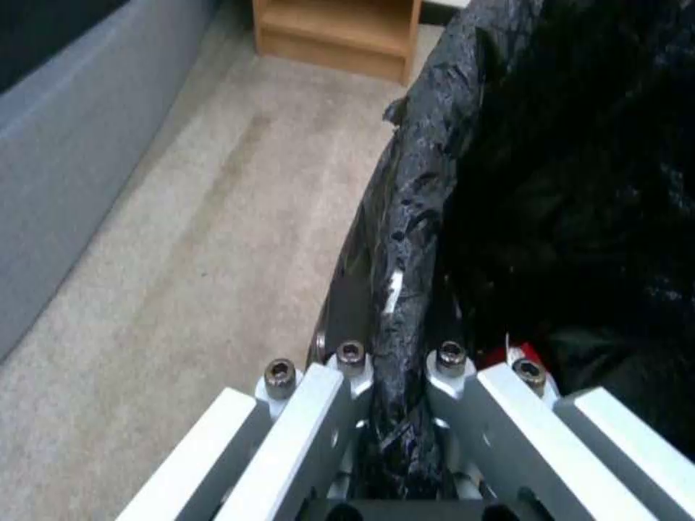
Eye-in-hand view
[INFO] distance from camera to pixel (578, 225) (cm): 20
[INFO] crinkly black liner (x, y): (413, 239)
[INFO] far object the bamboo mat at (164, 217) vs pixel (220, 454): not in this picture
